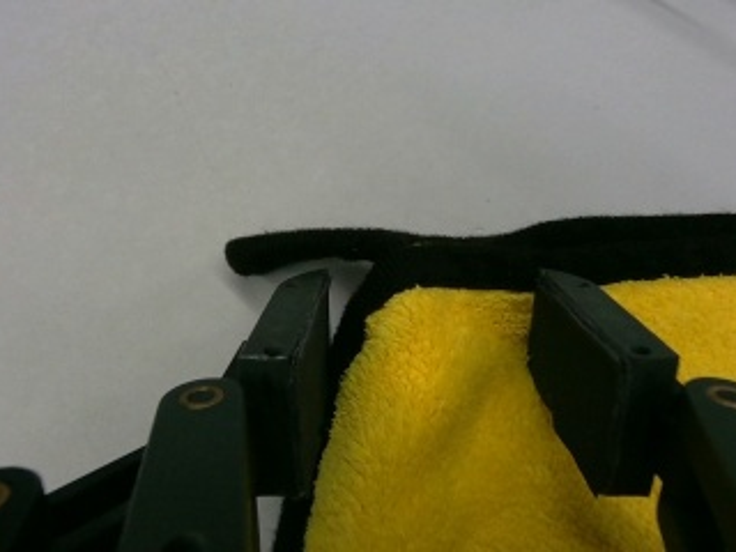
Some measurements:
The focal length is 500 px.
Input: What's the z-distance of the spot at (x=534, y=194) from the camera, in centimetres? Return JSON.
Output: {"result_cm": 13.7}
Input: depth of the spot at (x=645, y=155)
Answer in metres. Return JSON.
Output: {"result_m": 0.144}
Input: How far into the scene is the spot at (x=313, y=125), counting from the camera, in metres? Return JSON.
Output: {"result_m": 0.146}
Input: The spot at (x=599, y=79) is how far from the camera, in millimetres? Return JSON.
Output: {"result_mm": 157}
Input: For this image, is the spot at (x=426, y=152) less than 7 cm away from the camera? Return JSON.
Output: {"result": false}
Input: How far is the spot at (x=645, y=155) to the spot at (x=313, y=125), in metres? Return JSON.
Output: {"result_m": 0.098}
